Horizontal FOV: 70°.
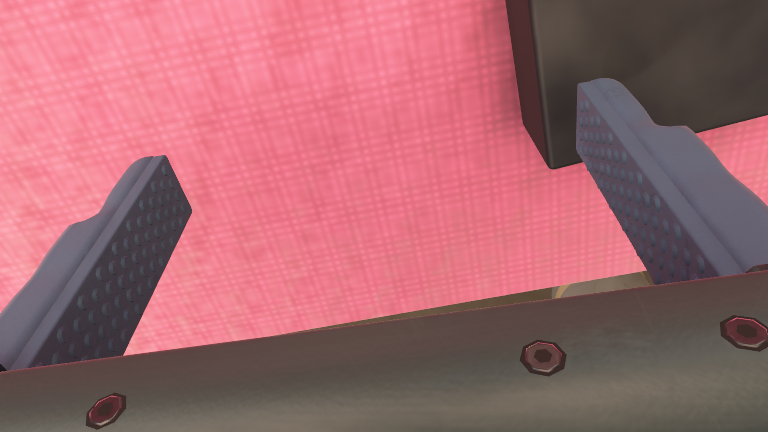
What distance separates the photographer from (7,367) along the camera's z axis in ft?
0.303

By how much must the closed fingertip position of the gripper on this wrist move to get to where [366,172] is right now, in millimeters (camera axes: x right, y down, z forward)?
(-3, 1, 63)

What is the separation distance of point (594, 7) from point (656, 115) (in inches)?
1.63

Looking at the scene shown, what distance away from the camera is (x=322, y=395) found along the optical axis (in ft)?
0.198

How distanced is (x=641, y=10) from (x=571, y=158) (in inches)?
1.83

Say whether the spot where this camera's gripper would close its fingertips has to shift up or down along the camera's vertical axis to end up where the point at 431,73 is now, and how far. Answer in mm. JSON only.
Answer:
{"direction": "up", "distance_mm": 32}

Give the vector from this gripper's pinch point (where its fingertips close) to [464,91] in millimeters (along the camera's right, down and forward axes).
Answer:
(33, -27, 46)

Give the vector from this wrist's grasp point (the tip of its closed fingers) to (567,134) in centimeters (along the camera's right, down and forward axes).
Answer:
(6.0, -0.7, 1.8)

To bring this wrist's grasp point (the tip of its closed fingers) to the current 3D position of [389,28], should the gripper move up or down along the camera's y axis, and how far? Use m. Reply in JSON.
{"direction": "up", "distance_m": 0.045}

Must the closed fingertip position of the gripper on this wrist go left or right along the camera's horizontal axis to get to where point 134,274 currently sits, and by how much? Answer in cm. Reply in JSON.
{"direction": "left", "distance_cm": 5.4}

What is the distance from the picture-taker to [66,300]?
0.105 meters

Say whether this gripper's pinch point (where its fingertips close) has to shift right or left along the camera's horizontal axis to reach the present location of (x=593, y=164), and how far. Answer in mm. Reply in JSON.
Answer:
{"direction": "right", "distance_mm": 55}

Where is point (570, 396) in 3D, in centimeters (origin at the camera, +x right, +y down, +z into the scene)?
(1.9, 1.8, 5.5)

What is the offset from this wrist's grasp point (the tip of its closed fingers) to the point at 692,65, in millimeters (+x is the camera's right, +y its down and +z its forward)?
(93, -26, 7)

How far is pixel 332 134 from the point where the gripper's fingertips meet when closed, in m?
0.057

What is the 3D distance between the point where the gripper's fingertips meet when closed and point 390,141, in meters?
0.057

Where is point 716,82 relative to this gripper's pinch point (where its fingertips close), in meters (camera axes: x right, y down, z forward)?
(0.102, -0.022, 0.011)

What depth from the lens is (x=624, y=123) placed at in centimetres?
12.0

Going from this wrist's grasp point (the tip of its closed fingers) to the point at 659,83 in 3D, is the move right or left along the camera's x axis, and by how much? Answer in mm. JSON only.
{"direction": "right", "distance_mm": 85}

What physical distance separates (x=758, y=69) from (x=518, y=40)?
0.228 feet
